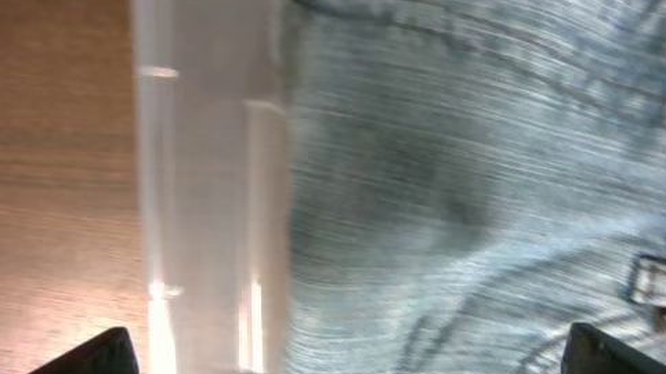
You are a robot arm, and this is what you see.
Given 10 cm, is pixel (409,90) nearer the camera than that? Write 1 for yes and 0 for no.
0
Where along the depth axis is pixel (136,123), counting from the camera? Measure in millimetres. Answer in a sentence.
From where the picture was taken, pixel (136,123) is about 250 mm away.
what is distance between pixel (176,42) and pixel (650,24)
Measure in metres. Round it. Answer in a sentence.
The direct distance between pixel (176,42) and pixel (650,24) works out to 0.23 m.
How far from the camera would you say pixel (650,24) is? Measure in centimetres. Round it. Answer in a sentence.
Seen from the camera, pixel (650,24) lies at a depth of 19 cm.
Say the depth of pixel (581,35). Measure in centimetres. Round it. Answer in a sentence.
The range from the camera to pixel (581,35) is 20 cm.
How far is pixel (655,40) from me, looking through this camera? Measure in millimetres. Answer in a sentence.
From the viewpoint of this photo, pixel (655,40) is 194 mm away.
